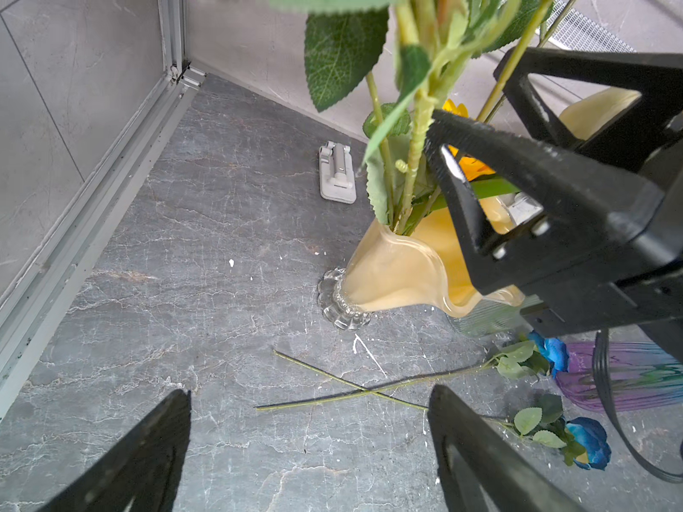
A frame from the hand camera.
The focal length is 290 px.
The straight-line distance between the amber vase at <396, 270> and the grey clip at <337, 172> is 29.0 centimetres.
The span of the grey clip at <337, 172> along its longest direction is 11.0 centimetres.
